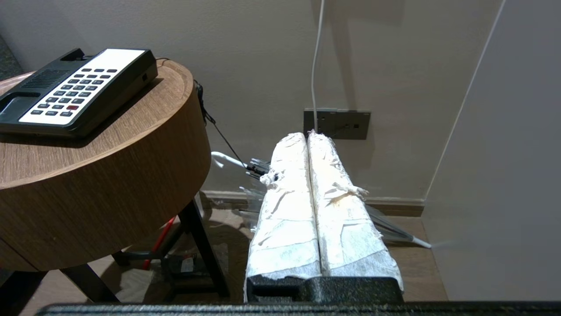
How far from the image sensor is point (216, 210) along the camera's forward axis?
1027mm

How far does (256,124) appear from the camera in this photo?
808mm

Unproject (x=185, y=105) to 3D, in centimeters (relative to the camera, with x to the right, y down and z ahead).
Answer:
(-14.4, -8.1, 43.1)

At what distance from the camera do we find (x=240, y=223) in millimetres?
987

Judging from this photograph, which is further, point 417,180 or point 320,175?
point 417,180

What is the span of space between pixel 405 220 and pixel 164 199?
0.800m

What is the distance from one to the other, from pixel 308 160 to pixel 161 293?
890 mm

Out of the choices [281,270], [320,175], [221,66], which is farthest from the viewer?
[221,66]

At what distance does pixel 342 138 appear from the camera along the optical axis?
0.809 meters

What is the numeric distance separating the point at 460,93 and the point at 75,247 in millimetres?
834

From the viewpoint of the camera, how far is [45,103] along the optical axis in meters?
0.384

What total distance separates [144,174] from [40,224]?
124 mm

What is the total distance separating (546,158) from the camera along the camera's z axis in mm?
453

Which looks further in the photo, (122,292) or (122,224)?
(122,292)

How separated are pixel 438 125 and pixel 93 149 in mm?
779

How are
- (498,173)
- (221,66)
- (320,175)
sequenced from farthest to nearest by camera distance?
(221,66) → (498,173) → (320,175)

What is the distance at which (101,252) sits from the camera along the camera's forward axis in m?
0.393

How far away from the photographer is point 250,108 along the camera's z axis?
2.548 feet

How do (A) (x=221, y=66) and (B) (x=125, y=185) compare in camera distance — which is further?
(A) (x=221, y=66)

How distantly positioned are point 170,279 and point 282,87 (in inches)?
24.30

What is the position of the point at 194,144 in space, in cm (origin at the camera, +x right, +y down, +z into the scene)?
(-13.9, -2.4, 45.9)

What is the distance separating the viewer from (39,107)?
37.7 centimetres

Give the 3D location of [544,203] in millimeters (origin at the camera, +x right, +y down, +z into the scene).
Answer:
(417, 70, 451)
